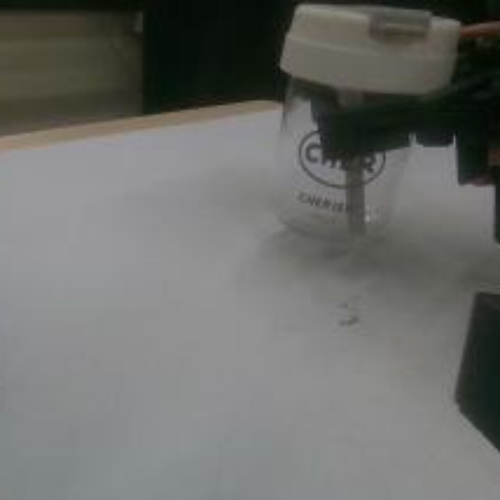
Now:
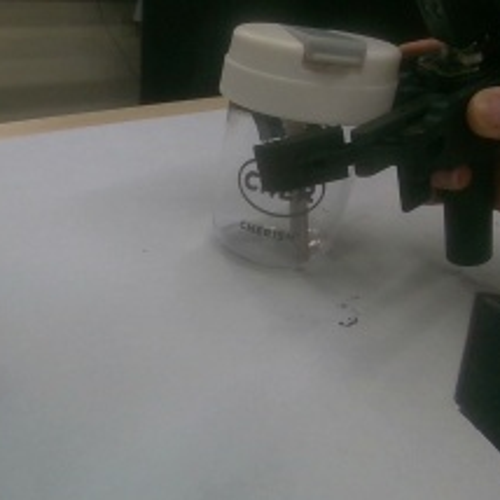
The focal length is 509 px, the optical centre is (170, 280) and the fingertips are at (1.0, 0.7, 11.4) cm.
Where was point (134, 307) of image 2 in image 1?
[142, 307]
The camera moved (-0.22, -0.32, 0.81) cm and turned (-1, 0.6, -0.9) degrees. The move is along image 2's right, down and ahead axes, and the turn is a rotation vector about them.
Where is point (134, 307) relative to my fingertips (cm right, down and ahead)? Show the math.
Match in image 1: (142, 307)
Lens distortion: small
With the camera's turn undone = (142, 307) rotated by (1, -0.6, 0.9) degrees = (136, 298)
Disparity in y = 298 - 307 = -9 px, too small to triangulate
Depth ~ 24.2 cm
Right of the camera = (x - centre x) * depth / focal length = (134 - 170) * 24.2 / 509 = -1.7 cm
Down from the camera = (y - centre y) * depth / focal length = (307 - 280) * 24.2 / 509 = 1.3 cm
From the fingertips = (right, down, depth) - fingertips = (-1.7, 1.3, 24.2) - (1.0, 0.7, 11.4) = (-2.7, 0.6, 12.8) cm
Between the fingers? no
